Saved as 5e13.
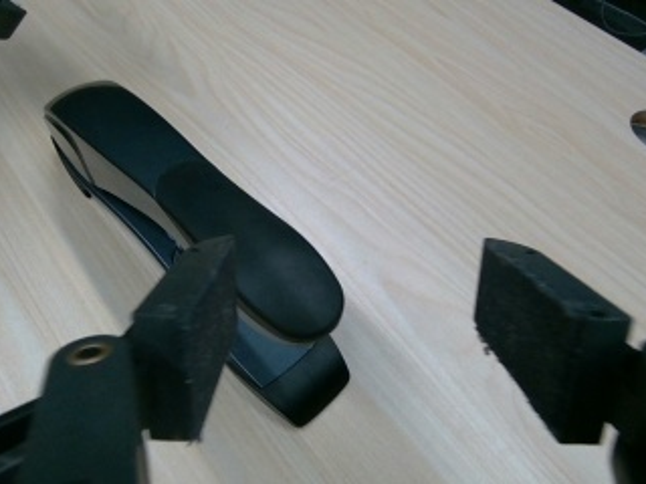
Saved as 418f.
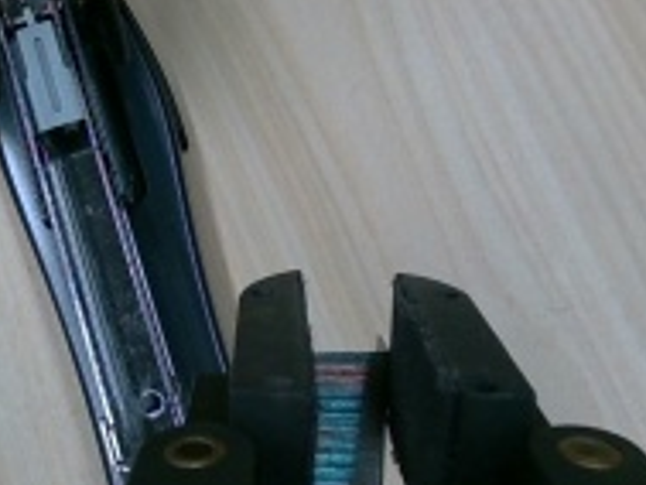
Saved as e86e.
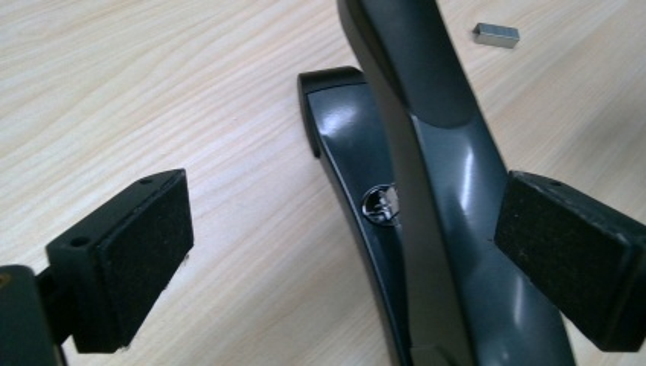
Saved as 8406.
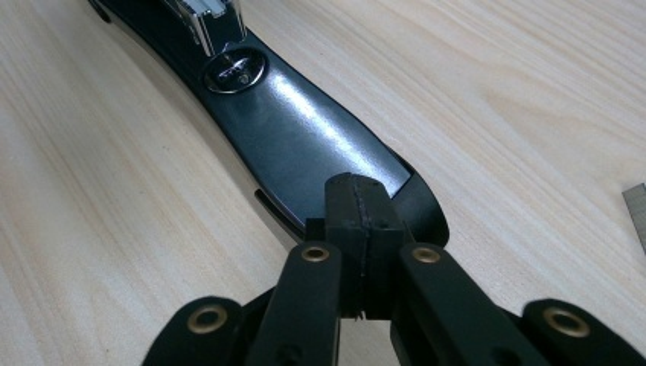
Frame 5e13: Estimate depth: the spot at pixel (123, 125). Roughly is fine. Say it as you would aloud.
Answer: twenty-one centimetres
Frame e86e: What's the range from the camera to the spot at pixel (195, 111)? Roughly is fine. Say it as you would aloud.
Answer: twenty-one centimetres
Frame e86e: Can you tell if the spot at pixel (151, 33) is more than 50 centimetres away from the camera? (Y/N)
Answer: N
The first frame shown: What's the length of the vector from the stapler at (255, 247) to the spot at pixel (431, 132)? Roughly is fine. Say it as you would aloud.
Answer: twenty-two centimetres
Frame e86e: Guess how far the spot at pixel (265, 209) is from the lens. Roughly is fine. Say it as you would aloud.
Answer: nineteen centimetres
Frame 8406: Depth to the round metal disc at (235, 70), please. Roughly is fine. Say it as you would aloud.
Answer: fourteen centimetres
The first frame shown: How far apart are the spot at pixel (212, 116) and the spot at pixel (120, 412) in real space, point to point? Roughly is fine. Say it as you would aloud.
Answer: thirty centimetres
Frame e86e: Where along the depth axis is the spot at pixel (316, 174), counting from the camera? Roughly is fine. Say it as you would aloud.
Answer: twenty centimetres
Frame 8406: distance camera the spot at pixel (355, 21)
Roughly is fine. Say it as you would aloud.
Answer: seventeen centimetres
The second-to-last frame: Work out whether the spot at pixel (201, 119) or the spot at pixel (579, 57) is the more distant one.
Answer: the spot at pixel (579, 57)
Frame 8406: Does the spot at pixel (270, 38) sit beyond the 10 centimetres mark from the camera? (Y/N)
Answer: Y
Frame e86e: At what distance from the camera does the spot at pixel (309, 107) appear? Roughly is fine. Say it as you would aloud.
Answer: nineteen centimetres
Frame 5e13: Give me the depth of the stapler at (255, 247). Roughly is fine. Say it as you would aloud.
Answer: sixteen centimetres
